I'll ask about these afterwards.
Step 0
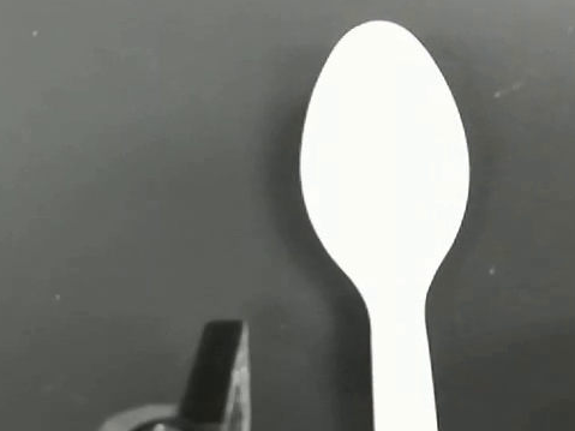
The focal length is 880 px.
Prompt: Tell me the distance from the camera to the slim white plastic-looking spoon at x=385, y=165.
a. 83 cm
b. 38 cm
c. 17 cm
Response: c

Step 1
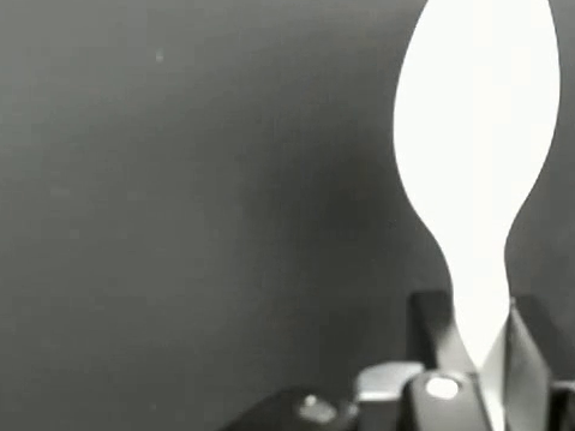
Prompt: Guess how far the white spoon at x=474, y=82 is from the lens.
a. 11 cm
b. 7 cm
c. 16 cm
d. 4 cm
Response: c

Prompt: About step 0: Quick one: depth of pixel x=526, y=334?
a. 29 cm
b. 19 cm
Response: b

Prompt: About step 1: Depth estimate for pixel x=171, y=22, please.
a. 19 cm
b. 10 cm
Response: a

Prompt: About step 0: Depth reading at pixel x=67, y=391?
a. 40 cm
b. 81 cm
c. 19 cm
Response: c

